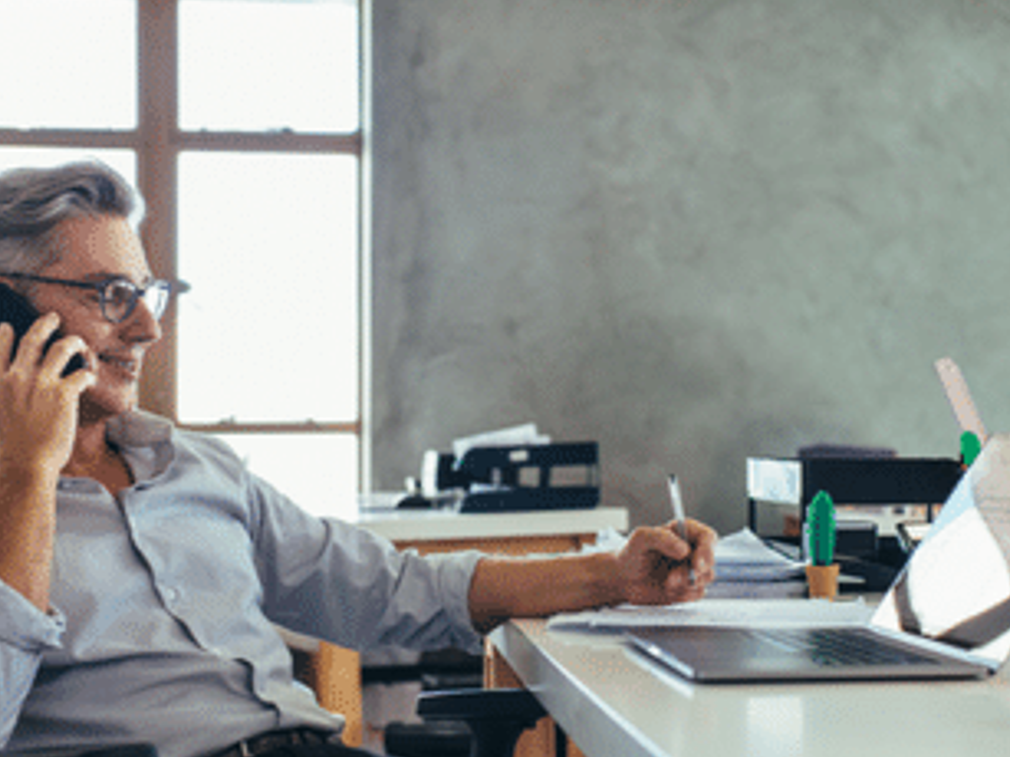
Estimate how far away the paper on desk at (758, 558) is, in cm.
148.8
